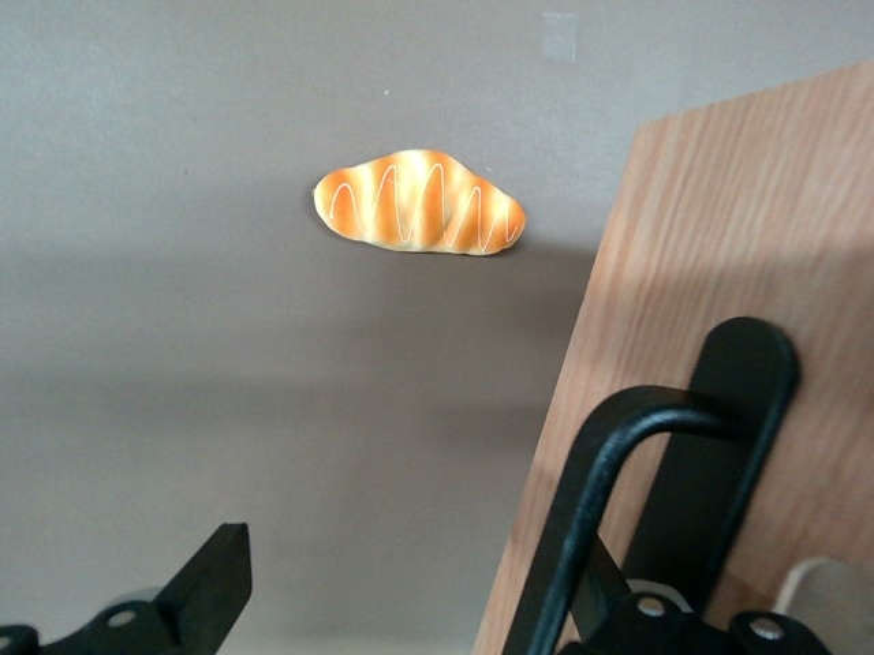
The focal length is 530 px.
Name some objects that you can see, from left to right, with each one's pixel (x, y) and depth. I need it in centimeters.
1. orange bread toy: [419, 199]; 31.6 cm
2. wooden door: [761, 205]; 13.9 cm

